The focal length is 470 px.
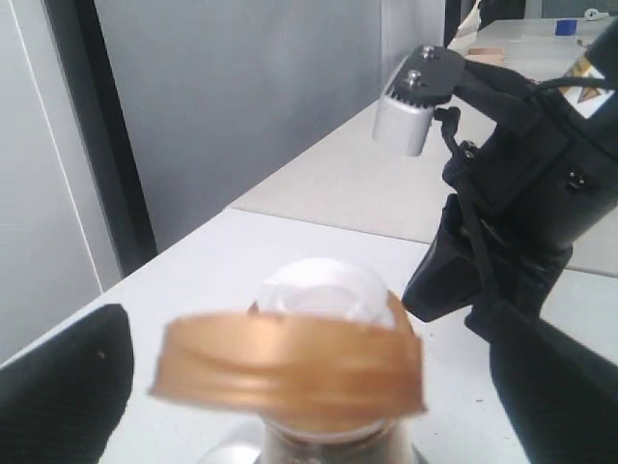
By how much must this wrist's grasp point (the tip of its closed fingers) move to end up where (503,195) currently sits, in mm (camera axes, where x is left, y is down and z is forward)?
(-89, -39, 101)

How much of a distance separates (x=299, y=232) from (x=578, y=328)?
33.3 cm

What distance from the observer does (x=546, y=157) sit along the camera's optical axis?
0.670ft

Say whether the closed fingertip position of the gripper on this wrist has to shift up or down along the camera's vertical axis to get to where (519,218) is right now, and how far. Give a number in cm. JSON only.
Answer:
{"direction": "up", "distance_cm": 2.8}

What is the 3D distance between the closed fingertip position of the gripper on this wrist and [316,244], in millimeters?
480

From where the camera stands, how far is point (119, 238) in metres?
0.985

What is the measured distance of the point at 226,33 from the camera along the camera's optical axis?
1.095 m

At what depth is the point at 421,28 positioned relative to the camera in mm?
2164

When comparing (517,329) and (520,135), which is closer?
(517,329)

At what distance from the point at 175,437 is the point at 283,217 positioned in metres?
0.361

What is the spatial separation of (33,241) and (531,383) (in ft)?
3.002

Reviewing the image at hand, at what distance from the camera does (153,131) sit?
0.962 metres

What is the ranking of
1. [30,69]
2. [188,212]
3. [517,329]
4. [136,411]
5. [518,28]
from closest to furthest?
[517,329]
[136,411]
[30,69]
[188,212]
[518,28]

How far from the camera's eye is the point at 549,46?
1.698 meters

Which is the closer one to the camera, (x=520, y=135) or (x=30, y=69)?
(x=520, y=135)

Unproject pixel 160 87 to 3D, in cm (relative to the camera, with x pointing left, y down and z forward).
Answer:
(29.4, -24.7, 96.1)

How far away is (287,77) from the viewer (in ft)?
4.372

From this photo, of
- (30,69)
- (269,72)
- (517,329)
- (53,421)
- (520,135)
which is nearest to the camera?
(53,421)

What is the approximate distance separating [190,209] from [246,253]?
532 mm

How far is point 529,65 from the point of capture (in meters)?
1.451

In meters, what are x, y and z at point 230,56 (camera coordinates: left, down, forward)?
(0.180, -0.361, 1.120)

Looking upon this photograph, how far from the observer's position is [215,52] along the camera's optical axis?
1077mm

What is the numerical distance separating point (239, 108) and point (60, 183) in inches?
18.21

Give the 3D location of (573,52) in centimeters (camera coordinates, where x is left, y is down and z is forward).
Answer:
(-87.0, -51.6, 157.2)

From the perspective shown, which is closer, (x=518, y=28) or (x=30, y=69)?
(x=30, y=69)

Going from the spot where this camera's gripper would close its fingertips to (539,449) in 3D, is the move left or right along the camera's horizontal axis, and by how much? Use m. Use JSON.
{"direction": "right", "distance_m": 0.047}

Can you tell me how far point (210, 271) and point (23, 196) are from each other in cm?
46.0
